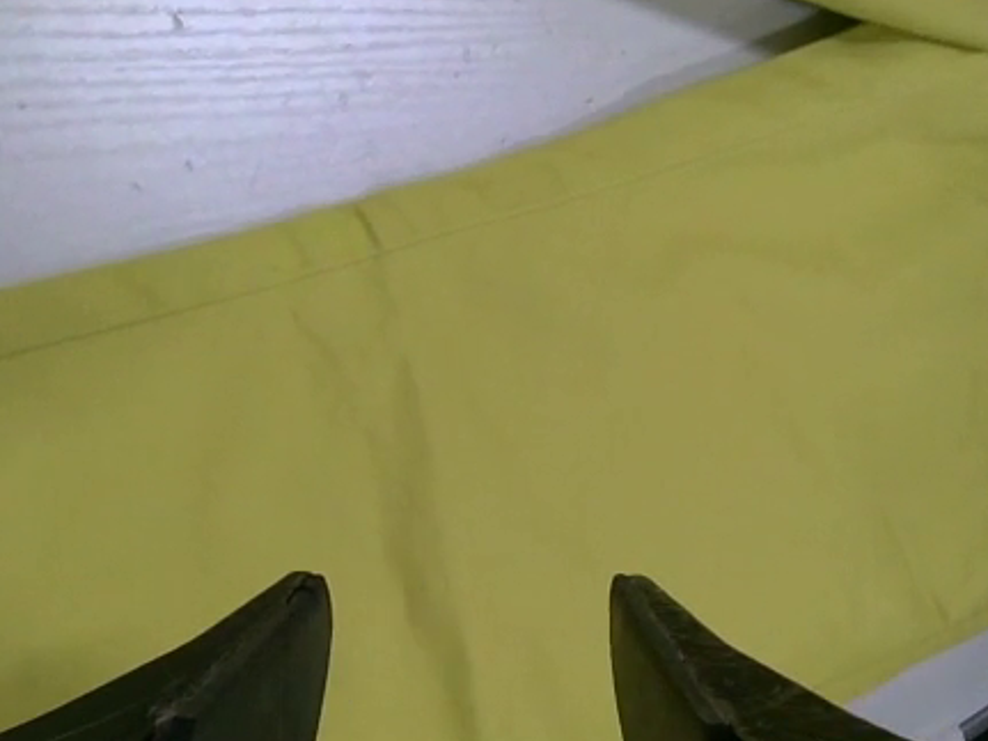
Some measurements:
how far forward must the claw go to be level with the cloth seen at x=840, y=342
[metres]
0.187 m along the approach axis.
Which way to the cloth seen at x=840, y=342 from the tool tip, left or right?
Right, judging by the image.
